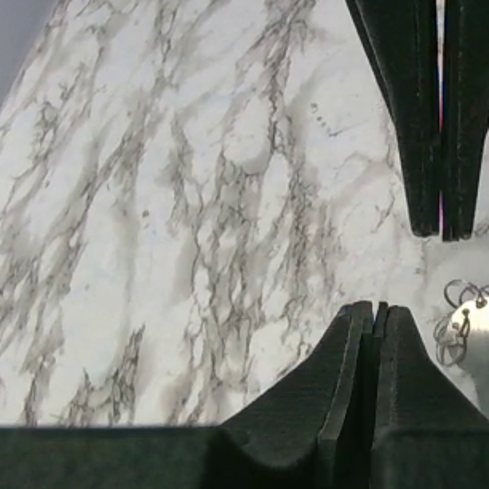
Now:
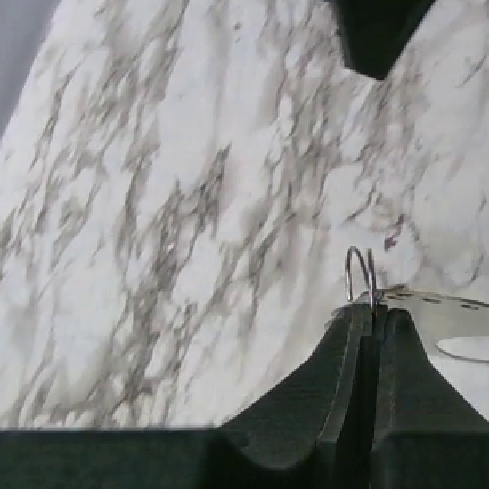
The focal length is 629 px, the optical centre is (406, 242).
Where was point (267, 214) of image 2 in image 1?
[190, 388]
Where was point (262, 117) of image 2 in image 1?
[178, 293]
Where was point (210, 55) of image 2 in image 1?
[117, 243]
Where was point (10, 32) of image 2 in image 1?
out of view
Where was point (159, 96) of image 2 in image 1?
[62, 292]
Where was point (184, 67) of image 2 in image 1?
[90, 260]
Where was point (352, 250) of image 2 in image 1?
hidden
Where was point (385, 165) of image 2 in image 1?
[311, 316]
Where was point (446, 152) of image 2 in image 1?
[370, 293]
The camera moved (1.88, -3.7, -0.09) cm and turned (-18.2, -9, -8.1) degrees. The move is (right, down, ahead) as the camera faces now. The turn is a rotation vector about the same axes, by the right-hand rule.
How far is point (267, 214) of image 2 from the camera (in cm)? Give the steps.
Match in image 1: (190, 388)
Lens distortion: small
Without the rotation = (190, 388) rotated by (18.2, 9, 8.1) degrees = (295, 161)
Shift in y = 161 - 214 = -53 px
Pixels from centre = 161 - 242 = -81 px
Depth = (focal length * move down - pixels from centre * move ahead) / shift = (629 * (-3.7) - (-81) * (-0.09)) / (-53) = (-2327.3 - 7.29) / (-53) = -2334.59 / (-53) = 44.0 cm
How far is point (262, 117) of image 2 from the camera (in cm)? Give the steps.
Match in image 1: (178, 293)
Lens distortion: small
Without the rotation = (178, 293) rotated by (18.2, 9, 8.1) degrees = (289, 67)
Shift in y = 67 - 117 = -50 px
Pixels from centre = 67 - 242 = -175 px
Depth = (focal length * move down - pixels from centre * move ahead) / shift = (629 * (-3.7) - (-175) * (-0.09)) / (-50) = (-2327.3 - 15.75) / (-50) = -2343.05 / (-50) = 46.9 cm
